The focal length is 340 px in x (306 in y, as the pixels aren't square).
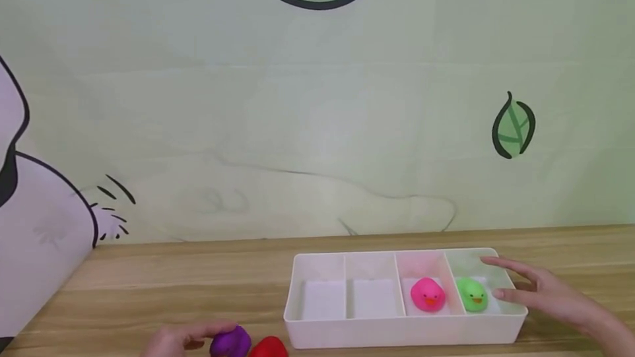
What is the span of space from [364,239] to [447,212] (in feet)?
0.52

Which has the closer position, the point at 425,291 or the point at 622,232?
the point at 425,291

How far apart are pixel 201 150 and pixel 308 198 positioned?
184mm

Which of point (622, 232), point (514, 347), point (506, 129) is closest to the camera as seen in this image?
point (514, 347)

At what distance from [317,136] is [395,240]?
0.27m

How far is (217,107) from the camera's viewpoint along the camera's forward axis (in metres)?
0.47

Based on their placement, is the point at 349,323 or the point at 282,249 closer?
the point at 349,323

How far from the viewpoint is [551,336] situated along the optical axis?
1.386ft

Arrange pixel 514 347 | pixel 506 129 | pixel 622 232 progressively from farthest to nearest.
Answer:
pixel 622 232 > pixel 506 129 > pixel 514 347

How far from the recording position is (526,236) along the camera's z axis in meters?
0.57

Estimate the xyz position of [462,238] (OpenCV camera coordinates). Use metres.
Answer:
(0.258, 0.118, 0.593)

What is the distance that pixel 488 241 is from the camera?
0.57 m

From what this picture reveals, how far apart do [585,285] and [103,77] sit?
0.73 metres

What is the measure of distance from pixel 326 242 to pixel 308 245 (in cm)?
3.3

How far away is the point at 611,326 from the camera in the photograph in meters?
0.34

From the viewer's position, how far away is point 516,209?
0.56 meters

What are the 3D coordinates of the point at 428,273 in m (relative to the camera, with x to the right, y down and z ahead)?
(0.165, 0.157, 0.499)

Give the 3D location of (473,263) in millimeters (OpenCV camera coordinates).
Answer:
(230, 139, 492)

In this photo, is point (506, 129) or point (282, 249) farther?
point (282, 249)

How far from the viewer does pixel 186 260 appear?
61.8 cm

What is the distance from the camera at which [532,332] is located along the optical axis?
0.43 metres

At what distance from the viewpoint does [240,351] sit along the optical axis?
1.354 ft

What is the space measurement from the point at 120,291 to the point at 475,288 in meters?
0.53
